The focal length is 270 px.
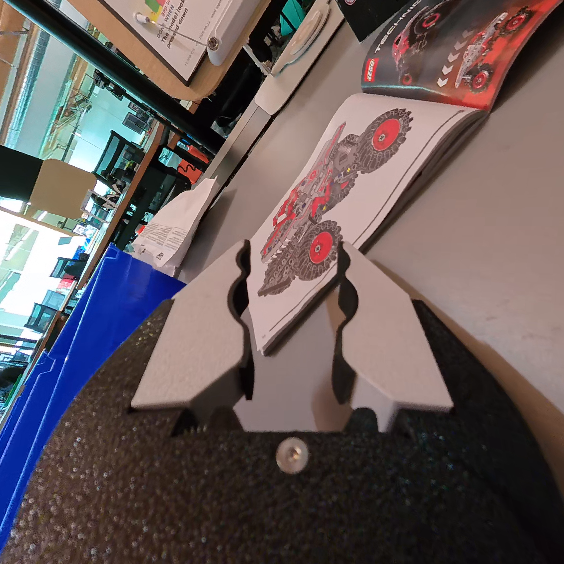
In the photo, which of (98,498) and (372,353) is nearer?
(98,498)

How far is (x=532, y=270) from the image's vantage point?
9.6 centimetres

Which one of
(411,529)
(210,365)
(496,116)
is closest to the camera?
(411,529)

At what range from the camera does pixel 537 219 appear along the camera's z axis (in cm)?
10.0

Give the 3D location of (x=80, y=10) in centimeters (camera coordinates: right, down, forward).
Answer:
(-21.8, -29.6, 28.9)

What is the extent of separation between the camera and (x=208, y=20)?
26.9cm

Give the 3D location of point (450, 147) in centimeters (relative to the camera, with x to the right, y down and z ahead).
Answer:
(9.2, -7.4, 13.8)

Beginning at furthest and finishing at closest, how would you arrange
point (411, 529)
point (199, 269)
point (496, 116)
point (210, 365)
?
point (199, 269) > point (496, 116) > point (210, 365) > point (411, 529)

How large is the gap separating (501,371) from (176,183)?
2.408m

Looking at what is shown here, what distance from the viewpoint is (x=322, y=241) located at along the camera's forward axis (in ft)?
0.618

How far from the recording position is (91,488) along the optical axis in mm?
52

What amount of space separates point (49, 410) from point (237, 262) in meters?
0.161

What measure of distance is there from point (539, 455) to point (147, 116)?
20.311 ft

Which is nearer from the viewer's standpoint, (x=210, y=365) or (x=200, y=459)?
(x=200, y=459)

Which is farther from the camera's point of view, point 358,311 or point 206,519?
point 358,311

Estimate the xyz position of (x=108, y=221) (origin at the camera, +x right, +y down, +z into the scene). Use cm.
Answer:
(-110.6, -40.1, 175.8)

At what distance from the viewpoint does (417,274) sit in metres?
0.131

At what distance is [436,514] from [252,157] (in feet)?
1.316

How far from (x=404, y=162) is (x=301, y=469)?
0.514 feet

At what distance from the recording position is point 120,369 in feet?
0.241

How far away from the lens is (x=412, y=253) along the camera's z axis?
0.137m

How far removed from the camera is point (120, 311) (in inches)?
10.42
